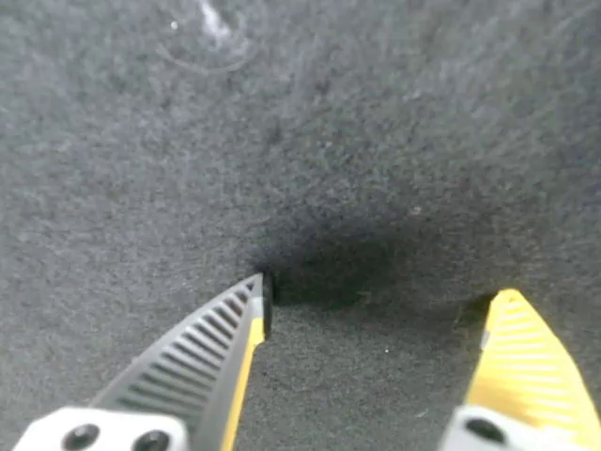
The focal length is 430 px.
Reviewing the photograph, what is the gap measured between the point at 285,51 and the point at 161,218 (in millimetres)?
60

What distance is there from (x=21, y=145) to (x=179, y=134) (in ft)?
0.147

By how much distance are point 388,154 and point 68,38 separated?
0.078m

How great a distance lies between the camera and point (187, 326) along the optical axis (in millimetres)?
101

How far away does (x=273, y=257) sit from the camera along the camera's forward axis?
0.128 meters

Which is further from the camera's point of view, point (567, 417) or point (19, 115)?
point (19, 115)

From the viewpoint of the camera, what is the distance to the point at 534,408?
8.2 centimetres

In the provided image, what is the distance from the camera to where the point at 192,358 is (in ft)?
0.306

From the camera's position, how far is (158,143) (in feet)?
0.359

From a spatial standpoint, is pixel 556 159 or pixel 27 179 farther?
pixel 27 179

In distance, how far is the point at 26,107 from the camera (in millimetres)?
107

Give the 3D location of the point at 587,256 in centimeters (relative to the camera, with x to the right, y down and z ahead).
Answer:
(8.0, 0.9, 11.5)

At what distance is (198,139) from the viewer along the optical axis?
0.107m

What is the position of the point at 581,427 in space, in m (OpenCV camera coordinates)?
(0.053, 0.038, 0.077)

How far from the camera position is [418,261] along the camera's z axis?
4.85 inches

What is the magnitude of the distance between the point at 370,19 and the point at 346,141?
2.7 centimetres

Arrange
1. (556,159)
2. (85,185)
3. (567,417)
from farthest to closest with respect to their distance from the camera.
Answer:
(85,185) > (556,159) > (567,417)

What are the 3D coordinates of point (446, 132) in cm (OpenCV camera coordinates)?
(3.6, -2.0, 9.8)

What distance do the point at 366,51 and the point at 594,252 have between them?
0.082 meters

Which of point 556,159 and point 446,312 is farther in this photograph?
point 446,312

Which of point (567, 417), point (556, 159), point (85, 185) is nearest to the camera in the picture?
point (567, 417)

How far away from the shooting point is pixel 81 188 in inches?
4.78

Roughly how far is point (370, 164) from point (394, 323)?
0.061m
